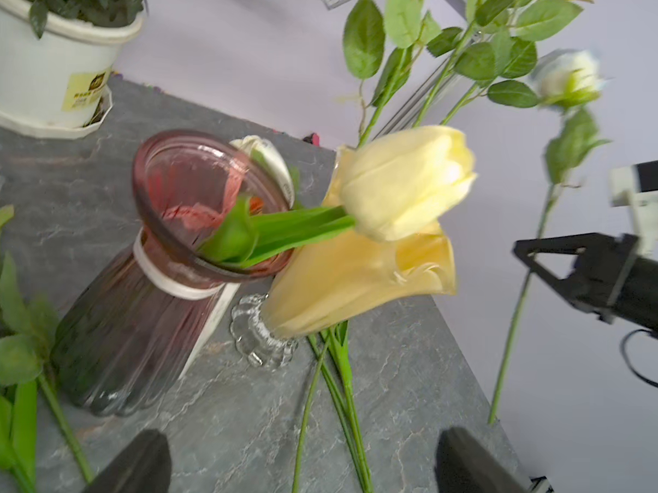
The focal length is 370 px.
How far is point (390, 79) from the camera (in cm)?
30.1
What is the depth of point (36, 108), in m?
0.382
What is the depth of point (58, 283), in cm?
33.8
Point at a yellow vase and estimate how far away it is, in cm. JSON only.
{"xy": [345, 274], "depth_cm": 30.6}
